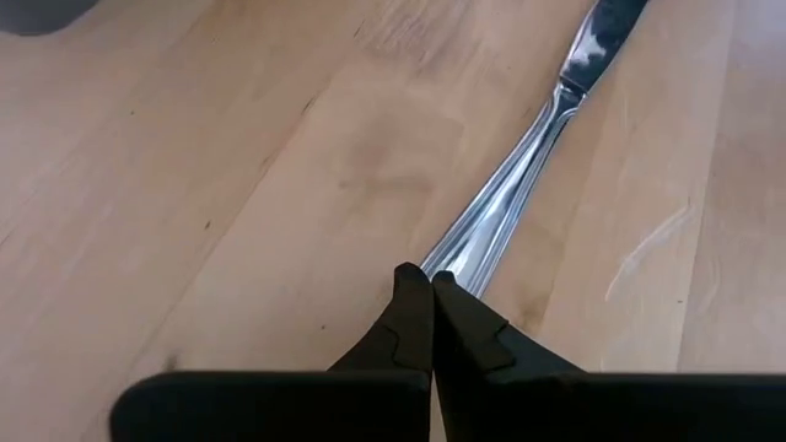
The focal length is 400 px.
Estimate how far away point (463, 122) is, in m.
0.098
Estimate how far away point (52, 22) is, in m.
0.084
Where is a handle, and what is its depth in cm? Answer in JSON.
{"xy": [468, 251], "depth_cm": 9.2}
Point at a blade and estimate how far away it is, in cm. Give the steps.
Position in the image: (612, 17)
Edge pixels: (582, 27), (618, 49)
Size in the image = sqrt((618 - 582)^2 + (49 - 27)^2) = 42 px
Real size ≈ 1.2 cm
Depth = focal length * real size / size in the image = 400 * 1.2 / 42 = 11.4 cm
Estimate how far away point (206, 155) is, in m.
0.084
